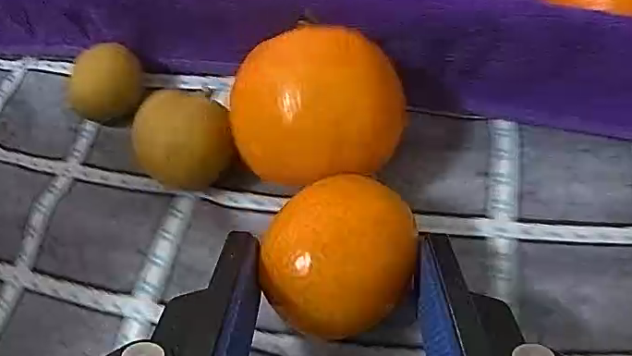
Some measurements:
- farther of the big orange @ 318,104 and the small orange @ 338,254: big orange
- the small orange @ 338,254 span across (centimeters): 3.4
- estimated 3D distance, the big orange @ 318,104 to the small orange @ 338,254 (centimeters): 3.7
